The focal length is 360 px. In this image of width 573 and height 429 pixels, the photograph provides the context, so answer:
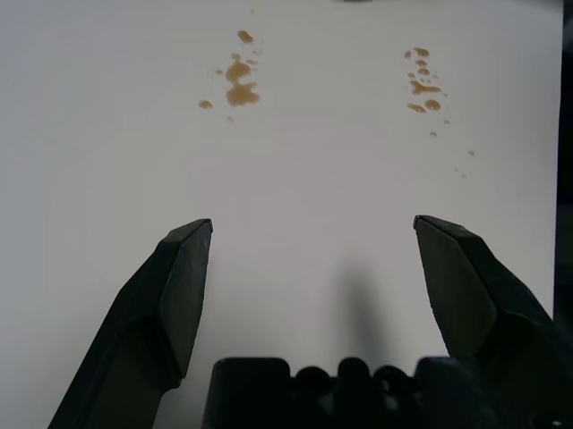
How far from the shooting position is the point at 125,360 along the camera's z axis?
0.071m

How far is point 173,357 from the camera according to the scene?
0.276ft

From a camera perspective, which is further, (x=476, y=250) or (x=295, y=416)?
(x=476, y=250)

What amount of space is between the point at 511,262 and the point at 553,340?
140 millimetres

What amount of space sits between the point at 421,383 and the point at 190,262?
67 millimetres

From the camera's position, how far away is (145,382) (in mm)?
79

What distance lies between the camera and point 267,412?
60 millimetres

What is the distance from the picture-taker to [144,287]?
8.3cm

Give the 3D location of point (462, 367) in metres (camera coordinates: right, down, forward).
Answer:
(0.032, 0.028, 0.064)

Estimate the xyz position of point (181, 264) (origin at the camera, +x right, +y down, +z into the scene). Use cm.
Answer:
(-2.8, 1.3, 9.4)

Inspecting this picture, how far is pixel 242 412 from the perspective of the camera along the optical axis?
0.060 m

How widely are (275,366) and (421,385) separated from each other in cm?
2.7

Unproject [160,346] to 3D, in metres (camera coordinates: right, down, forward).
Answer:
(-0.029, 0.030, 0.081)

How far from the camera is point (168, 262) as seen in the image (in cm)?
9.0

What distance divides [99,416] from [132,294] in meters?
0.026

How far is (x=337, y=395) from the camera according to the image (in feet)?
0.205

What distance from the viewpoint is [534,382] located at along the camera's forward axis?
0.072 meters

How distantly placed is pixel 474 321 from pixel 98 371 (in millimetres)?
84

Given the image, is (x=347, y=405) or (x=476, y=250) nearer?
(x=347, y=405)
